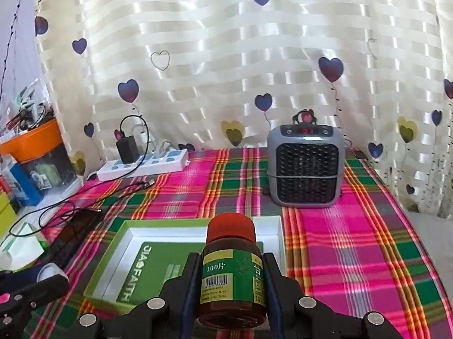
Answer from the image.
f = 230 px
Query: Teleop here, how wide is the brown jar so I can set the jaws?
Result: Around 27 millimetres
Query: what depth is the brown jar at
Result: Around 86 millimetres
